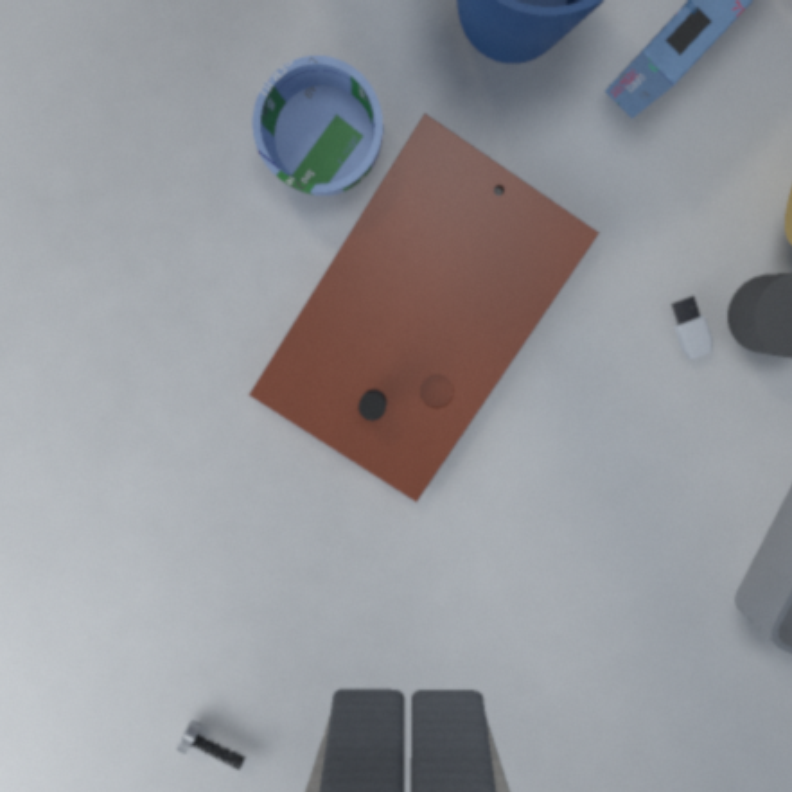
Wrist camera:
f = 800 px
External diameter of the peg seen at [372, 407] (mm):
15 mm
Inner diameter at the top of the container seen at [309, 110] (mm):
56 mm
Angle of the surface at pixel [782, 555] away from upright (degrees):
0 deg
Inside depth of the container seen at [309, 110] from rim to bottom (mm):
30 mm
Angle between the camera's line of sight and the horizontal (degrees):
83 deg
